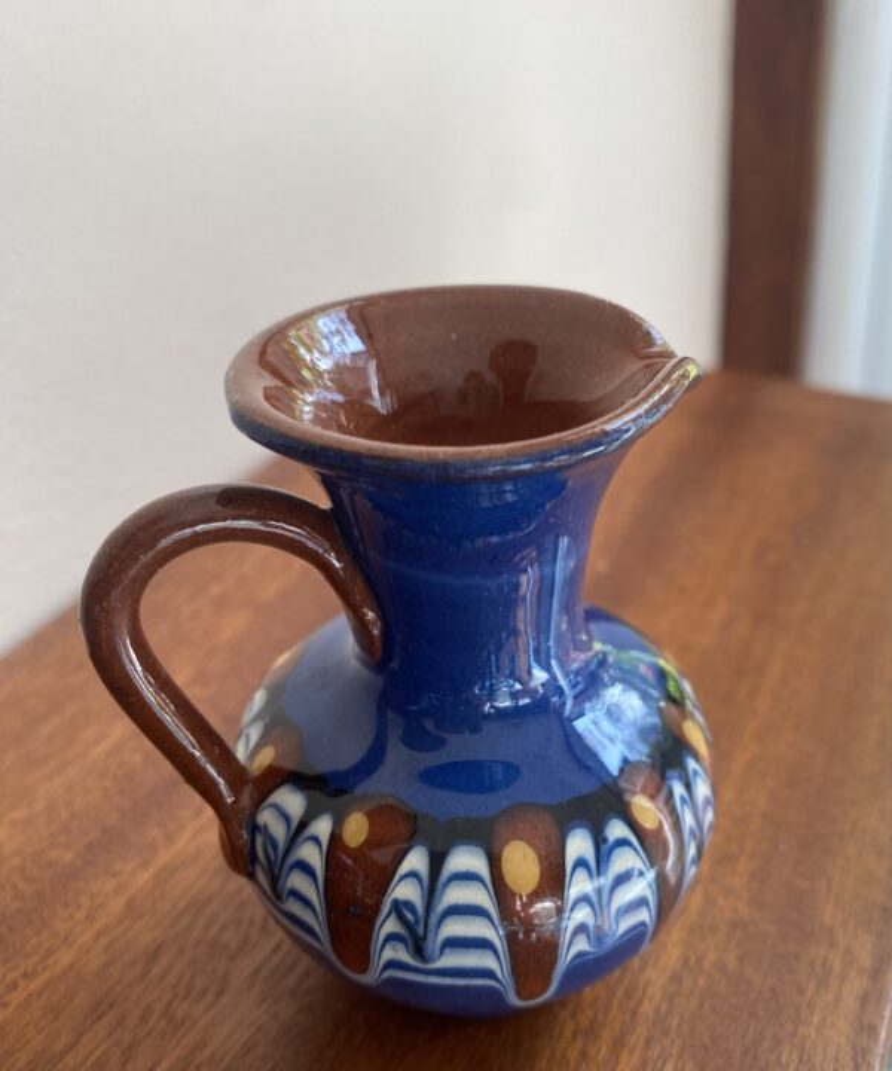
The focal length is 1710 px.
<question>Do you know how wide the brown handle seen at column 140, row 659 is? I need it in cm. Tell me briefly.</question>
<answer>I'd estimate 4.4 centimeters.</answer>
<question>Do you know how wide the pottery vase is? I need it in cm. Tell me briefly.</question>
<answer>I'd estimate 8.2 centimeters.</answer>
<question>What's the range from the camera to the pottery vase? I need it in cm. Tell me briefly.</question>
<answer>Roughly 25.3 centimeters from the viewpoint.</answer>
